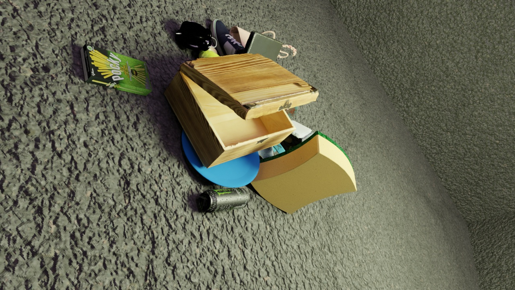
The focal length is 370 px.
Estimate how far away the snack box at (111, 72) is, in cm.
81.7
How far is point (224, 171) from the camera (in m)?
0.942
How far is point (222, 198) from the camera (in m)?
0.857
